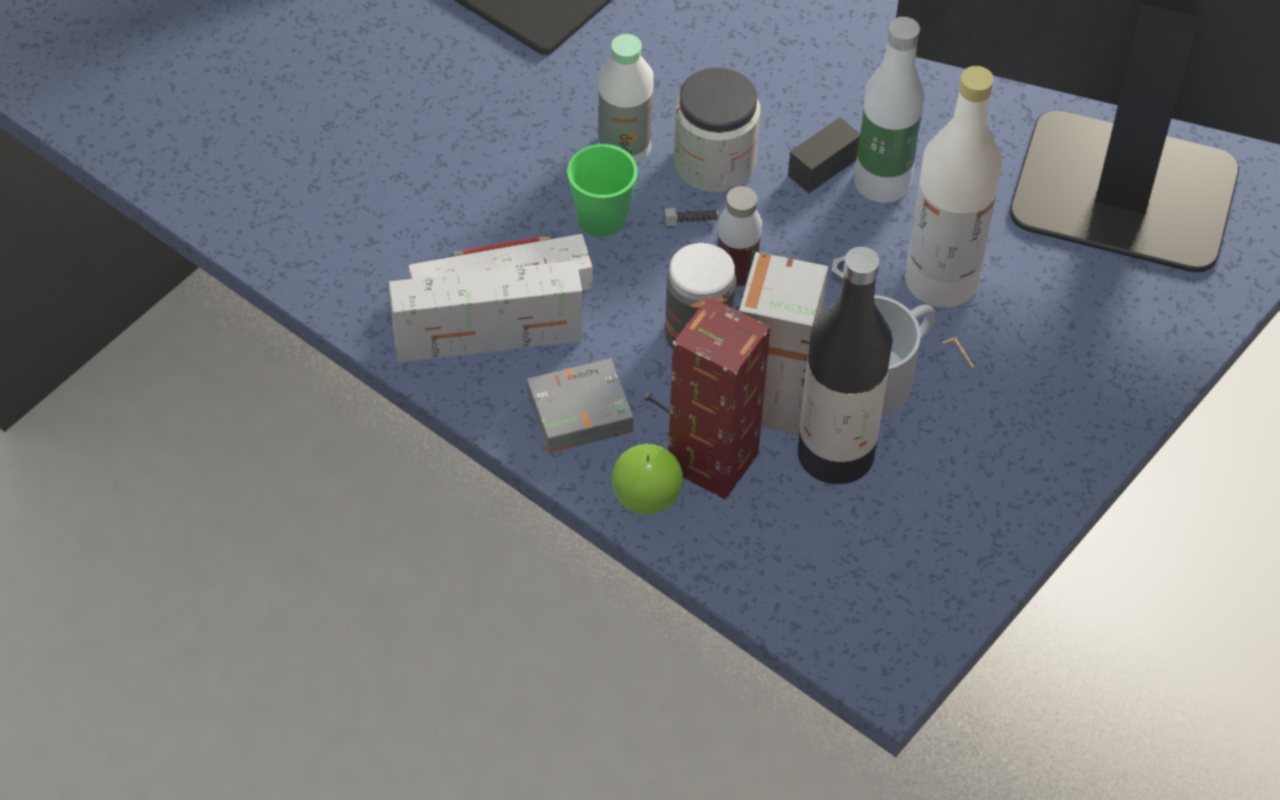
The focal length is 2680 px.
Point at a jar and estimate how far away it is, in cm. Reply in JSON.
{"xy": [716, 129], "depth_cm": 273.1}
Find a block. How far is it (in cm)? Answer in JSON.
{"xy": [823, 155], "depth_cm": 279.3}
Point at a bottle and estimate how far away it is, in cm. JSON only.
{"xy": [891, 118], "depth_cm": 270.2}
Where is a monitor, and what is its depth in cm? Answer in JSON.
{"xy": [1148, 87], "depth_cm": 264.7}
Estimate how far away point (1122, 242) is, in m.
2.770
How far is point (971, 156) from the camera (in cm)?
256.0
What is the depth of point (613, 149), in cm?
274.6
